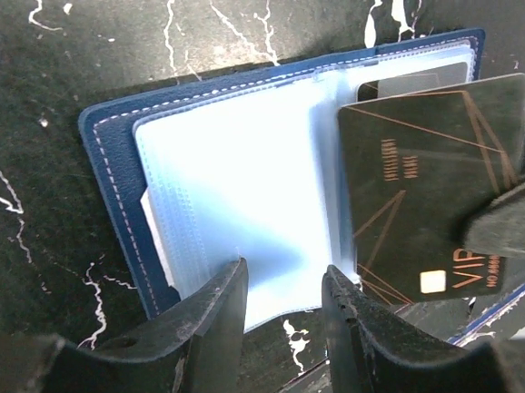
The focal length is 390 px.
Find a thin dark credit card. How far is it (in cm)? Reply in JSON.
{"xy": [431, 141], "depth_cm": 11.8}
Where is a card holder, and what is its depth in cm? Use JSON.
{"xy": [193, 144], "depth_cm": 11.7}
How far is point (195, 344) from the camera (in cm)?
7.4
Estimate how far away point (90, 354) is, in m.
0.041
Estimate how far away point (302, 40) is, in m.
0.129
